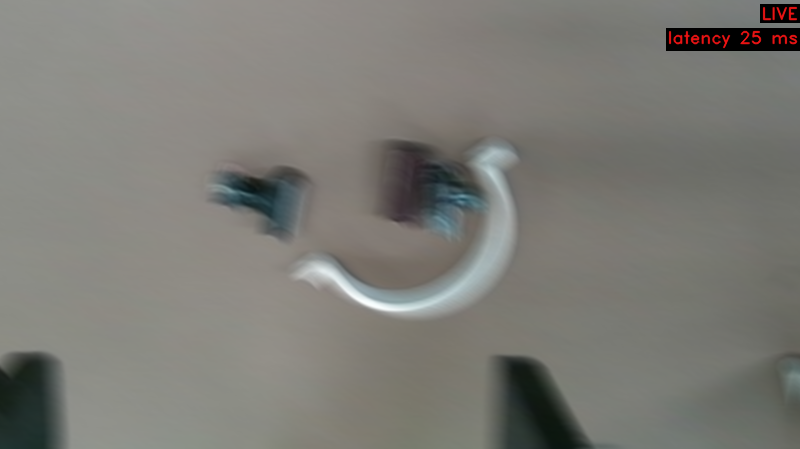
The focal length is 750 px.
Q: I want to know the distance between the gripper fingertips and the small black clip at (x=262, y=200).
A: 444 millimeters
